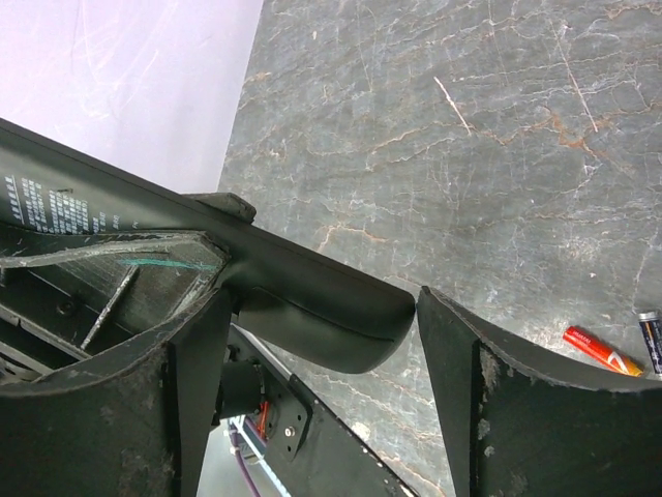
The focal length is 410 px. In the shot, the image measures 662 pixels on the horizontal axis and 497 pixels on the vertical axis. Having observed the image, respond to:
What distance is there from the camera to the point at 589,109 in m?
0.262

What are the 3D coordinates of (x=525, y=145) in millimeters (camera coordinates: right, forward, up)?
(142, 289, 75)

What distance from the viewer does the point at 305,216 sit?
466 millimetres

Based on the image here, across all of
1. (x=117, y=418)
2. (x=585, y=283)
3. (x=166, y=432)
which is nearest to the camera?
(x=117, y=418)

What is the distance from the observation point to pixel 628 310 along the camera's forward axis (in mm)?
238

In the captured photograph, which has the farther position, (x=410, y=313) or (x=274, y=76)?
(x=274, y=76)

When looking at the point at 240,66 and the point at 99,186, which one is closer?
the point at 99,186

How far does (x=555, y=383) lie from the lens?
2.55 inches

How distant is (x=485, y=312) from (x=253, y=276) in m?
0.218

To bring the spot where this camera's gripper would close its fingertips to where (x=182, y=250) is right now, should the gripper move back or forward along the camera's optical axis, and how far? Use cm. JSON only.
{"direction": "back", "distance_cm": 2.0}

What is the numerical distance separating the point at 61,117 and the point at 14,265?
49.8 cm

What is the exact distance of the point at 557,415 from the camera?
0.205 feet

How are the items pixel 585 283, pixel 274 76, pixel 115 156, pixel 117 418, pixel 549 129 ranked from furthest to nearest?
pixel 115 156 → pixel 274 76 → pixel 549 129 → pixel 585 283 → pixel 117 418

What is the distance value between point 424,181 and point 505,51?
115 mm

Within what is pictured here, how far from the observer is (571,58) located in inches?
10.69

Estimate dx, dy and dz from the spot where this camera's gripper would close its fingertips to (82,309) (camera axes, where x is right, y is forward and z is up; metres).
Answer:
(-0.097, 0.011, -0.006)

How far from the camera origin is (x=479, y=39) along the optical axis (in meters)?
0.323

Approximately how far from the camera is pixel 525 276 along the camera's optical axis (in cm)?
28.3

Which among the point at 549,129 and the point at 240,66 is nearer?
the point at 549,129

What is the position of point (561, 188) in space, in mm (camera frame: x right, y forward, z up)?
(156, 270, 40)

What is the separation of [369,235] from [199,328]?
29.1cm

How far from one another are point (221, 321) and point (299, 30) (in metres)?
0.474

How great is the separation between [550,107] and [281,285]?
0.246 metres

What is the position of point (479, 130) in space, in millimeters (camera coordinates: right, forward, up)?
(118, 317, 93)

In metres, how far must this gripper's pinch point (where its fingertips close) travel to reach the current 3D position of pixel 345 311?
0.011

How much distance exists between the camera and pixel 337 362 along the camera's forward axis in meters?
0.157

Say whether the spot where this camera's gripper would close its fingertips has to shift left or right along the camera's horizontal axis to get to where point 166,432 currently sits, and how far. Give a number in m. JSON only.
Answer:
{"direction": "left", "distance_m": 0.035}
